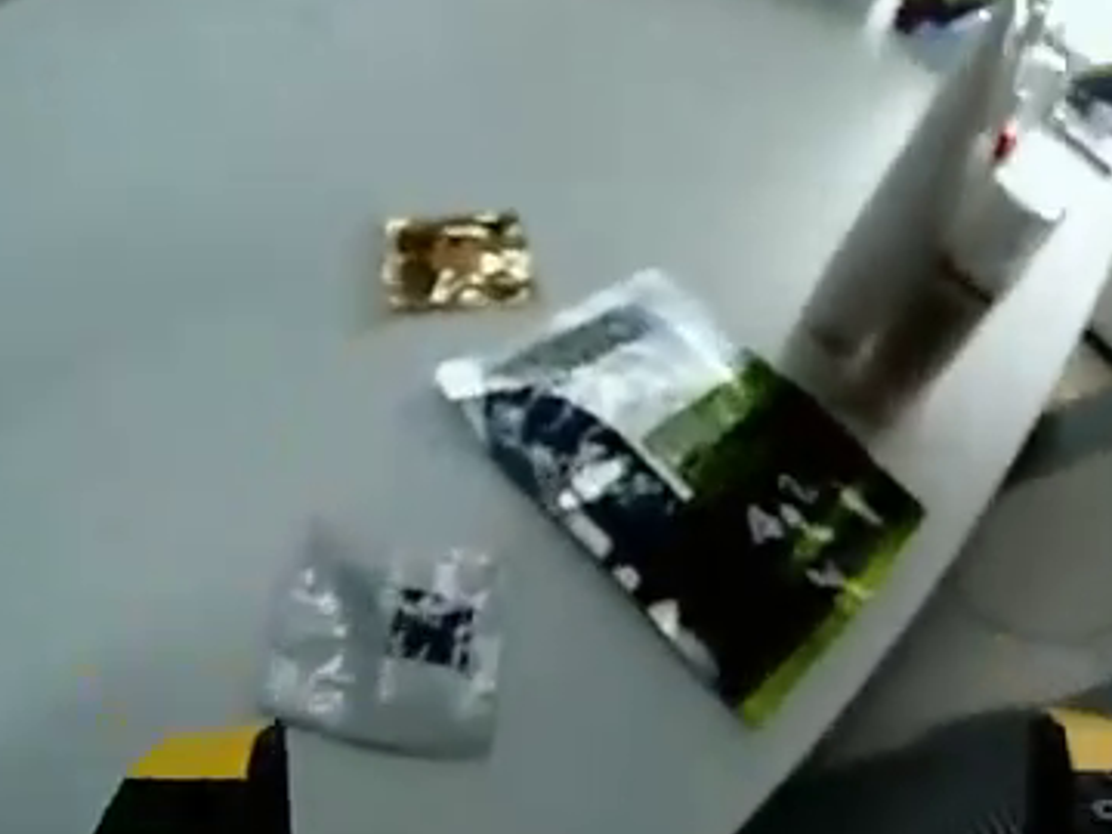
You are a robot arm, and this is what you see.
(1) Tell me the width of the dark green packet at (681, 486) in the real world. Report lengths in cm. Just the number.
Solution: 15.1
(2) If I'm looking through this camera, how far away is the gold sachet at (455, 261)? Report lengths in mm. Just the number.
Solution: 261
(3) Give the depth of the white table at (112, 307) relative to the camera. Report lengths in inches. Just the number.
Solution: 8.0
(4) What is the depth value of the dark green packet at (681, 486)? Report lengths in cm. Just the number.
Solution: 22.0
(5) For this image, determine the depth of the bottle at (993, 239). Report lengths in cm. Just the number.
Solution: 19.1
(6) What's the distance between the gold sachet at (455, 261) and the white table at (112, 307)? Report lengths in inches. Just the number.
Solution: 6.0
